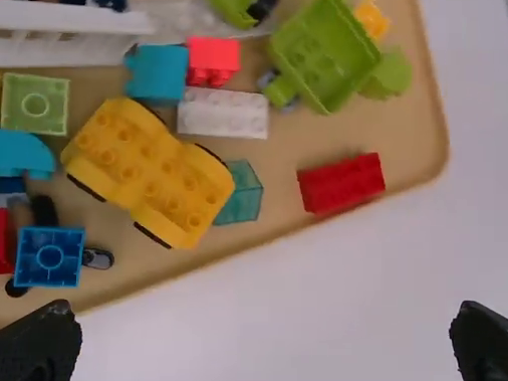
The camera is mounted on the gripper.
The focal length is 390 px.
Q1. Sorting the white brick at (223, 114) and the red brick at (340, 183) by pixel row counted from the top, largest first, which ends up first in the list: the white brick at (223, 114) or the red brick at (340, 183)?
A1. the red brick

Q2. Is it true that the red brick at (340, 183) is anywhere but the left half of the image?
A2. yes

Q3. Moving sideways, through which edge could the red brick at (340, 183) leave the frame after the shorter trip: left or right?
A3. right

